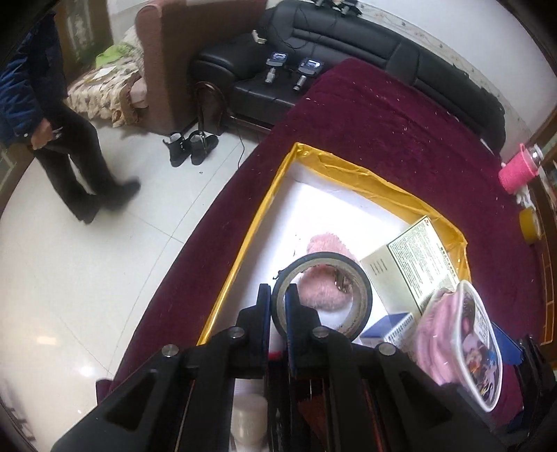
point-to-point distance the cream carton seen at column 414, row 264–the point at column 250, row 360: 14 cm.
point-to-point distance the maroon cloth seen at column 400, row 132–the gold-edged box seen at column 244, row 250: 34 cm.
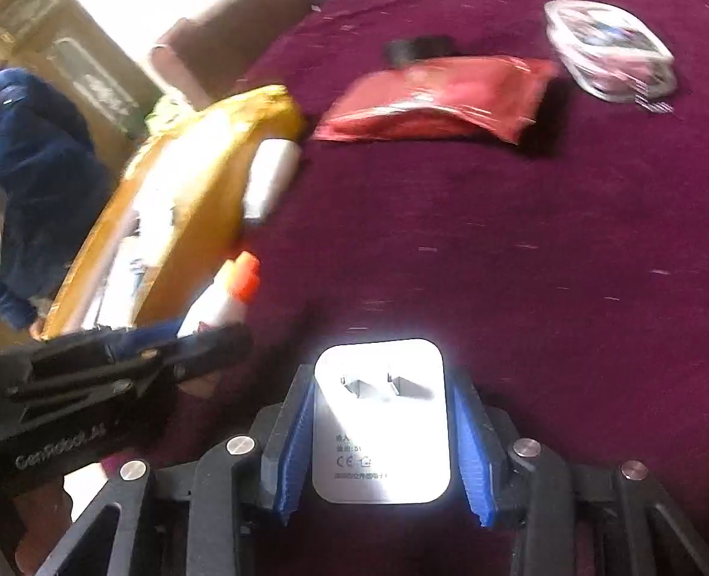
point-to-point distance the bottle seen at column 232, row 294–the white plug adapter seen at column 381, row 427: 10 cm.
point-to-point distance the point at column 325, row 195–the point at column 357, row 489: 19 cm.
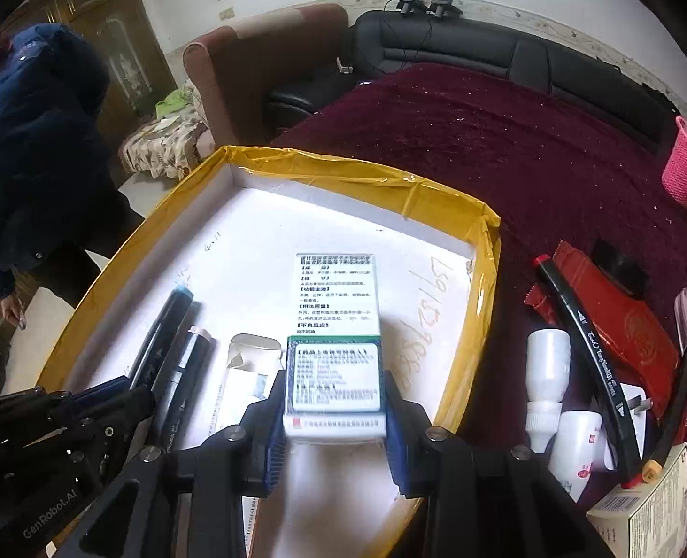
point-to-point distance the point at column 437, row 284–the opened white carton seen at column 247, row 360: 12 cm.
point-to-point distance the point at column 168, row 226–the white bottle seen at column 546, row 374: 27 cm.
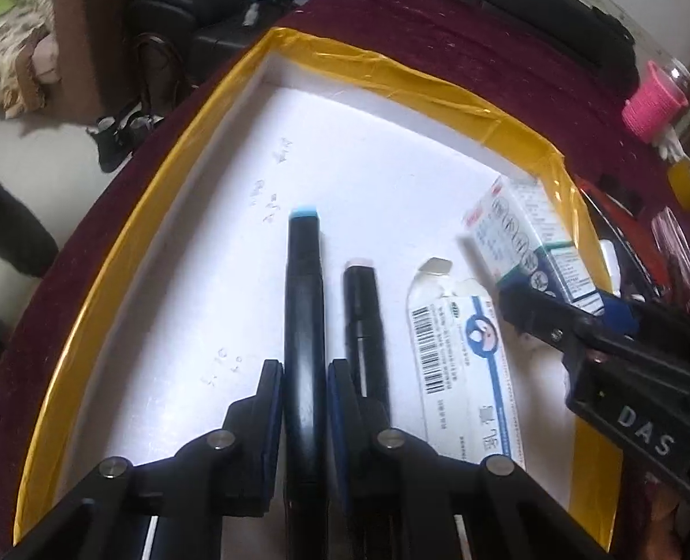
point-to-point distance the opened white carton seen at column 456, row 344–the point at column 353, row 344: 4 cm.
point-to-point distance the point at column 257, row 285–the point at column 19, row 345: 12 cm.
